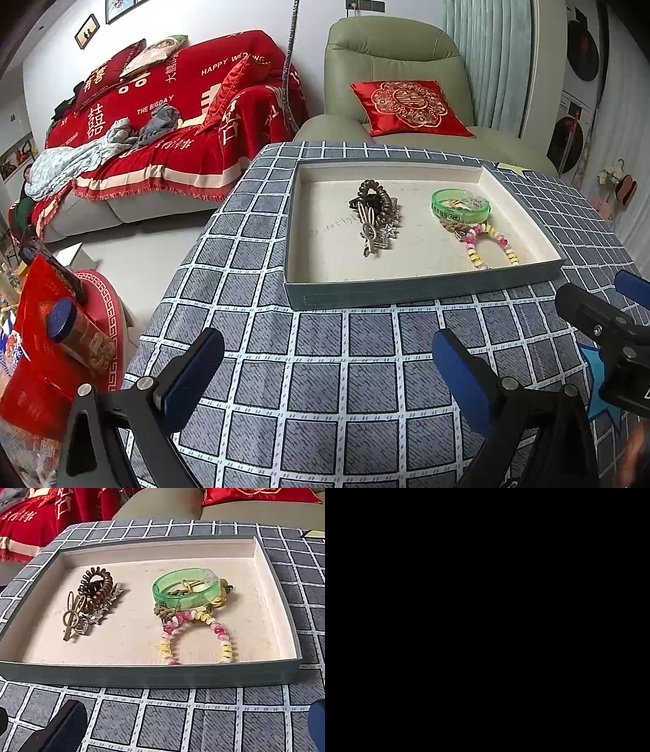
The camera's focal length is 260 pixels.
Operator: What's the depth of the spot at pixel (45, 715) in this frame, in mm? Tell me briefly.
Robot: About 211 mm from the camera.
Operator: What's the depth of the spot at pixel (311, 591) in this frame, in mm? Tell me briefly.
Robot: About 282 mm from the camera.
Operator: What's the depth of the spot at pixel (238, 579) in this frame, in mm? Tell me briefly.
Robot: About 310 mm from the camera.
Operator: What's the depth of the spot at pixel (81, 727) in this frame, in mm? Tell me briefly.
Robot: About 103 mm from the camera.
